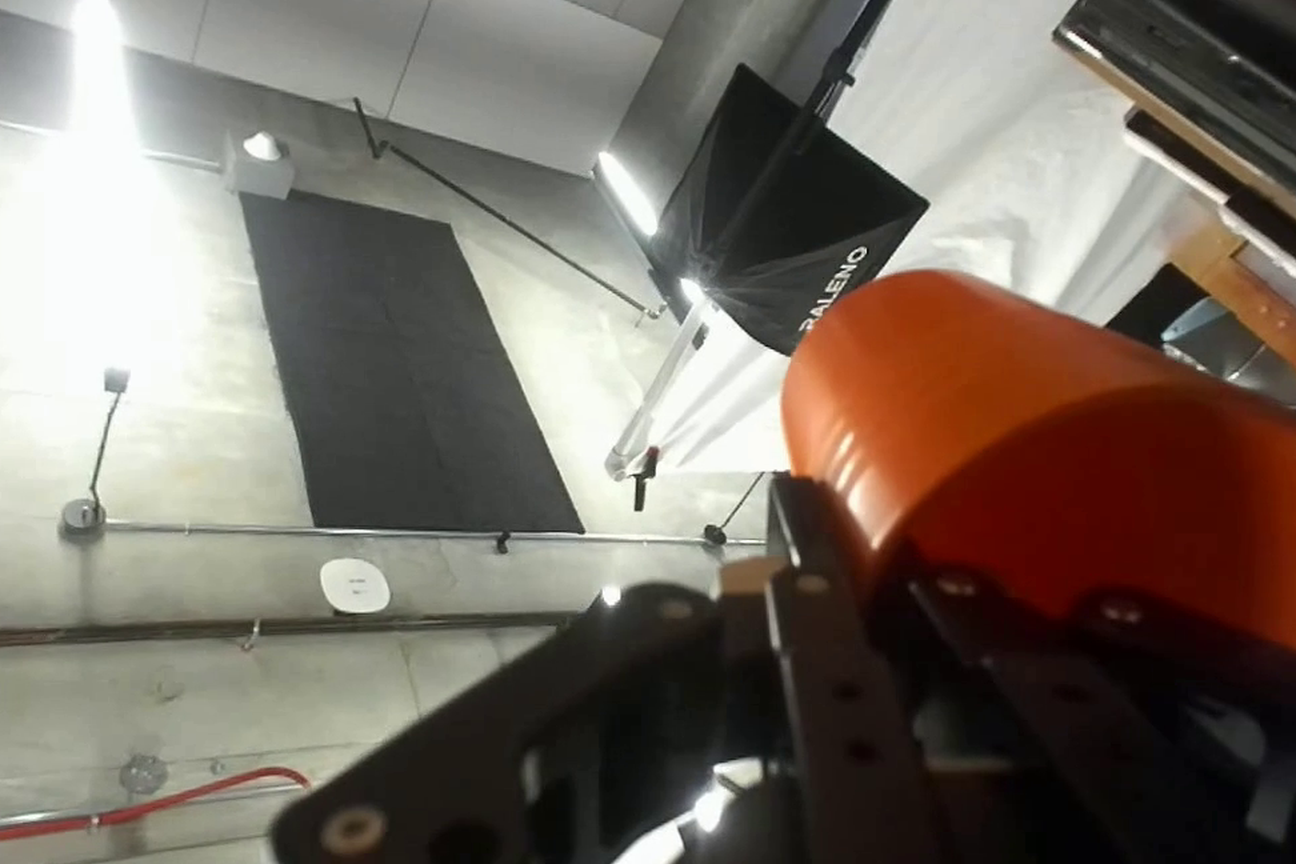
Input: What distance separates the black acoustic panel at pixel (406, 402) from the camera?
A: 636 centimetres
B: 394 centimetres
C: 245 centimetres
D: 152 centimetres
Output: B
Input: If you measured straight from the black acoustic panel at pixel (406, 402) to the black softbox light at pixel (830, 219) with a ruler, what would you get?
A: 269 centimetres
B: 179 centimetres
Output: A
